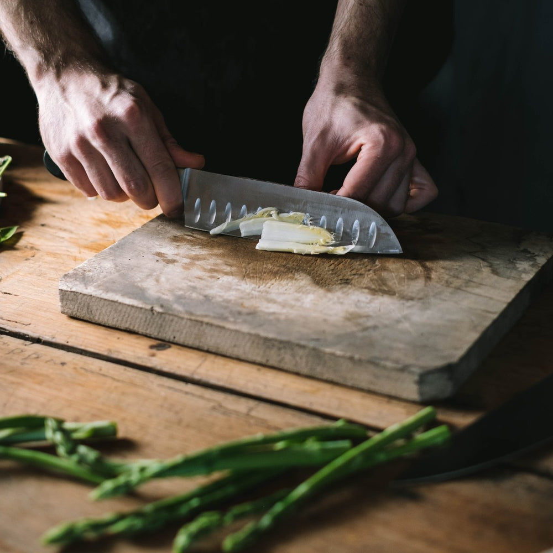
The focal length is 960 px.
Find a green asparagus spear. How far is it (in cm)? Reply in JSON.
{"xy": [228, 458], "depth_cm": 54.7}
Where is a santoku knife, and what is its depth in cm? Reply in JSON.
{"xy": [284, 198], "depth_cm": 78.0}
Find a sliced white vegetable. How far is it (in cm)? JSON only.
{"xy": [302, 247], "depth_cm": 75.6}
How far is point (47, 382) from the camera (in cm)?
63.4
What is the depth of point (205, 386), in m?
0.635
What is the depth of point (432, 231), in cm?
80.4
